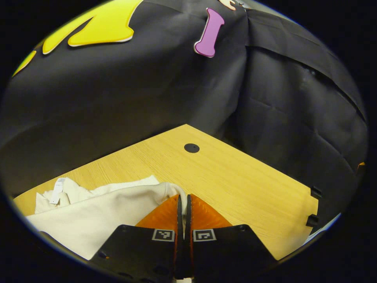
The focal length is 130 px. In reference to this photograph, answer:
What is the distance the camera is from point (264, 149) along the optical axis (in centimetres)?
66.8

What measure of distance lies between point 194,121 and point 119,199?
0.453 m

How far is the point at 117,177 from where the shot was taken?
236mm

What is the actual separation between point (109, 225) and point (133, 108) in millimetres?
297

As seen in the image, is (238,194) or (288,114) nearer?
(238,194)

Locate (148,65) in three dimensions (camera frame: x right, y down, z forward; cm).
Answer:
(-9.6, -21.1, 24.4)

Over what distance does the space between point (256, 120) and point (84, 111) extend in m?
0.762

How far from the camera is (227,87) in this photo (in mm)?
584

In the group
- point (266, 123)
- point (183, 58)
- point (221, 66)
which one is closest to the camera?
point (183, 58)

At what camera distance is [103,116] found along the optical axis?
235mm

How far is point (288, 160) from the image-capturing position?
589 millimetres

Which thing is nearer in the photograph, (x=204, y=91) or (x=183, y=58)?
(x=183, y=58)

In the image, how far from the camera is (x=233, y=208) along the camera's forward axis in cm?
21.2

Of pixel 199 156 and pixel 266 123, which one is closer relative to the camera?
pixel 199 156

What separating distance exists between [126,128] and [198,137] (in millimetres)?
238

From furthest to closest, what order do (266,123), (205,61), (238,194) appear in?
(266,123) → (205,61) → (238,194)

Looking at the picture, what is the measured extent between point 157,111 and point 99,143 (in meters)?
0.198

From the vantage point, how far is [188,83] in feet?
1.289

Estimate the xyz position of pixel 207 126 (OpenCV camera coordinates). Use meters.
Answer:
(0.095, -0.086, 0.634)

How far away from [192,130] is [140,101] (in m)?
0.236

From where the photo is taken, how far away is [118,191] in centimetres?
17.2

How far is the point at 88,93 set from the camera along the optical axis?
177mm

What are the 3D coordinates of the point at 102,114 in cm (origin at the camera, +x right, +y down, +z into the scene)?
(-19.3, -7.0, 23.1)
